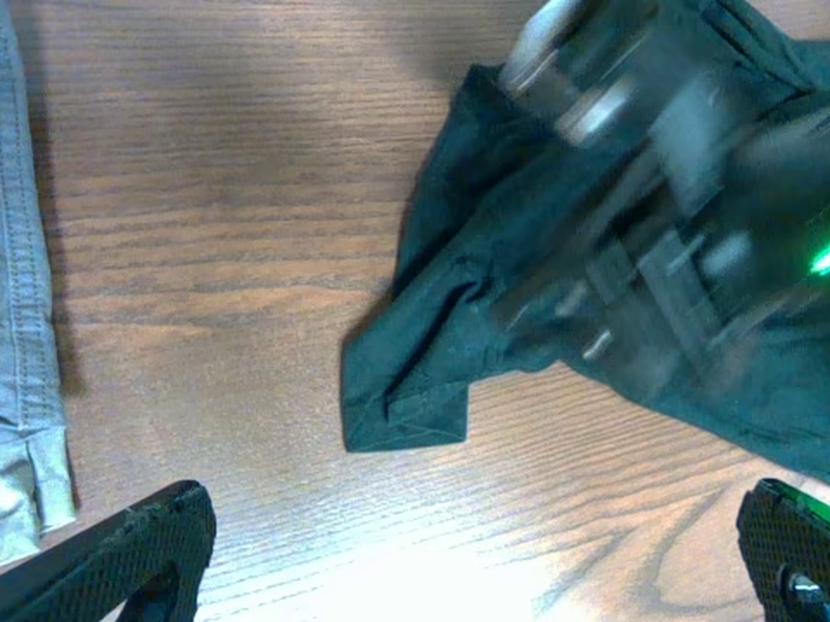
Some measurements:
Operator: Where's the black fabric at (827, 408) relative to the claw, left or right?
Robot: Right
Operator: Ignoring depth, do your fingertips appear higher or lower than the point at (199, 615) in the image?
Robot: Higher
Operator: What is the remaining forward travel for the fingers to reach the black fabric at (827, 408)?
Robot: 27.8 centimeters
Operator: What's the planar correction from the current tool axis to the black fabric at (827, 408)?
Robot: 26.4 centimeters to the right, then 18.0 centimeters down
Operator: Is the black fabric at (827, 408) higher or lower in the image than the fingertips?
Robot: Higher
